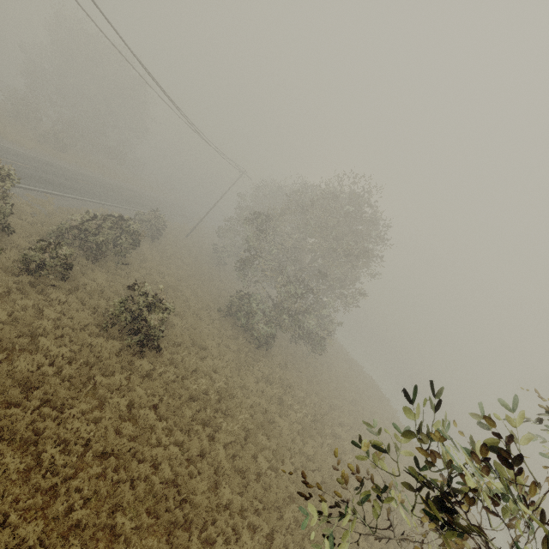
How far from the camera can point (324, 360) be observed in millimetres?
29562

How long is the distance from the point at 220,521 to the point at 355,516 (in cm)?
793

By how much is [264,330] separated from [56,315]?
1225 cm

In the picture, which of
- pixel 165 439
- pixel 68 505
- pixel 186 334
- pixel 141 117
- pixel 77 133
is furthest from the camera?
pixel 141 117

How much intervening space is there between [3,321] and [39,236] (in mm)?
7415

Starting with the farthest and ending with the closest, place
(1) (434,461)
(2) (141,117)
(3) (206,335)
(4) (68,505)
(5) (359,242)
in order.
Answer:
(2) (141,117)
(5) (359,242)
(3) (206,335)
(4) (68,505)
(1) (434,461)

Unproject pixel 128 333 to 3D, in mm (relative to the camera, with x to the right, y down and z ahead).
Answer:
(-6594, 2649, 12375)

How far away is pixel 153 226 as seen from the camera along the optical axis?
26719mm

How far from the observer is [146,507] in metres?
7.76

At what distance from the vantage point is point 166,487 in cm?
857

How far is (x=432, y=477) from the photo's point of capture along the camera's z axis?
20.5 metres

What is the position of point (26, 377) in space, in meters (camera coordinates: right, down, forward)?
(-7.41, 3.08, 8.19)

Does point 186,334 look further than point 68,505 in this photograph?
Yes

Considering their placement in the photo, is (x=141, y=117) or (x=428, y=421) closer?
(x=428, y=421)

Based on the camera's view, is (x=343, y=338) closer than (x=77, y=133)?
No

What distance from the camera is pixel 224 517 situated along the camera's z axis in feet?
28.4

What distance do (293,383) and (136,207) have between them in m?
28.6

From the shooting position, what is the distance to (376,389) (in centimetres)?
3359

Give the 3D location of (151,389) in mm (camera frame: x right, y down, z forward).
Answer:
(-4922, 4614, 10977)

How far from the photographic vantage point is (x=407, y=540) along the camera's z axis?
2.77m
